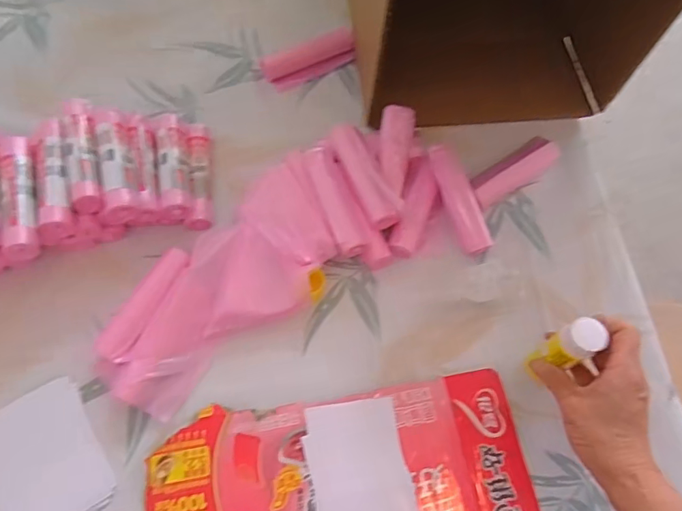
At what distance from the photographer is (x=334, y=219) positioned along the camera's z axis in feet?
1.620

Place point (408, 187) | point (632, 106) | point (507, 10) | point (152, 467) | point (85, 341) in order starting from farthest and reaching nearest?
point (632, 106)
point (507, 10)
point (408, 187)
point (85, 341)
point (152, 467)

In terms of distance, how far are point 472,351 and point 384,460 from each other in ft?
0.417

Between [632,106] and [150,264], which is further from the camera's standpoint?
[632,106]

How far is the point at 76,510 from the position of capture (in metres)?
0.404

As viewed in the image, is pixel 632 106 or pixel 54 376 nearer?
pixel 54 376

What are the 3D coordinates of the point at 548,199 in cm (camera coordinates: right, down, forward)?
(23.0, -6.1, 55.2)

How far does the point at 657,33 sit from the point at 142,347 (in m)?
0.581

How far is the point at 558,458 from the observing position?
43.6cm

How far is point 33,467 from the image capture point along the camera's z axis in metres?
0.413

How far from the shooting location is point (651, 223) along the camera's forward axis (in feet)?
3.760

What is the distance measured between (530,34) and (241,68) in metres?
0.352

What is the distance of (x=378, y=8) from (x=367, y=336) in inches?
16.85

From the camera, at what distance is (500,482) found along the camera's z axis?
1.403 ft

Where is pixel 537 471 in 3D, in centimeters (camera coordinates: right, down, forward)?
(17.2, 18.8, 43.6)

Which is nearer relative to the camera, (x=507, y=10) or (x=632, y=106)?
(x=507, y=10)

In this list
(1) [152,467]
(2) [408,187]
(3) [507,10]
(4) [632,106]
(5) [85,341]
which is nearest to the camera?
(1) [152,467]

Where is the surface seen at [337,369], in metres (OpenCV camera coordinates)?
(-0.004, 0.108, 0.470)

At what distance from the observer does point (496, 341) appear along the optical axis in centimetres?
46.8

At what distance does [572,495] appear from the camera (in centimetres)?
42.6

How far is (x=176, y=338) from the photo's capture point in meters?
0.454

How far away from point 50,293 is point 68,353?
0.193 ft

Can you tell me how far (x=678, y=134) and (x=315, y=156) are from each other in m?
0.994
